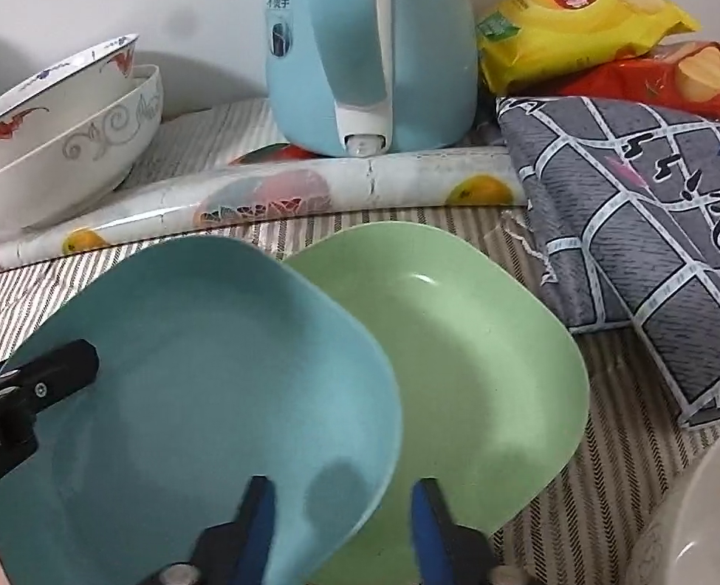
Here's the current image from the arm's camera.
How do the surface at (170, 484) and the surface at (32, 384) compare, which is closer to the camera?
A. the surface at (170, 484)
B. the surface at (32, 384)
-> B
Guess how far the surface at (534, 414) is from the lens.
A. 165 millimeters
B. 249 millimeters
-> A
What's the camera's distance to the surface at (70, 473)?
A. 144 millimeters
B. 97 millimeters
C. 65 millimeters
D. 44 millimeters
-> A
